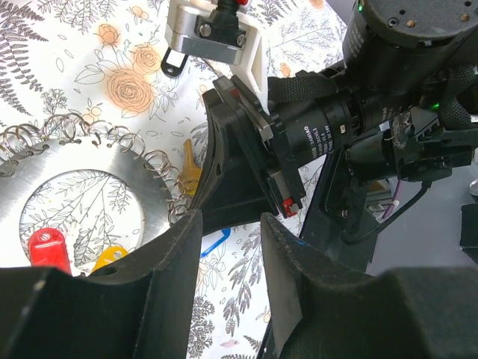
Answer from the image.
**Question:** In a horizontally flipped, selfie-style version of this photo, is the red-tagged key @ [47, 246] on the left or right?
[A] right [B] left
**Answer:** [A]

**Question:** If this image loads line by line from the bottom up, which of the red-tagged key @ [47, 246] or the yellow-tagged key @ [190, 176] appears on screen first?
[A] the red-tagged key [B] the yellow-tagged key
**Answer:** [A]

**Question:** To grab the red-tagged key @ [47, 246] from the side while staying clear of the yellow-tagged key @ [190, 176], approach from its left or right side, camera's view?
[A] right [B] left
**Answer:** [B]

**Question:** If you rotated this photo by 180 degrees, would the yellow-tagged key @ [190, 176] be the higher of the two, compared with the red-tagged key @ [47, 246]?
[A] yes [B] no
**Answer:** [B]

